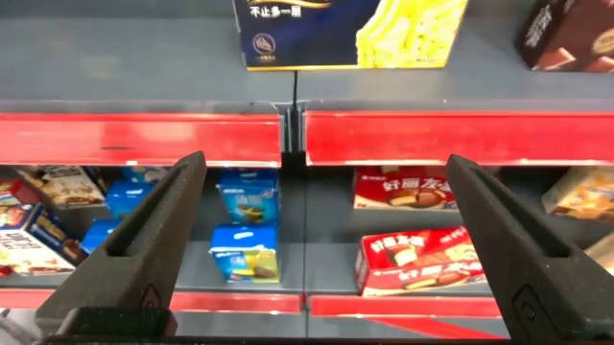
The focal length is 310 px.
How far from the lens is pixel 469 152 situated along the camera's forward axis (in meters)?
0.232
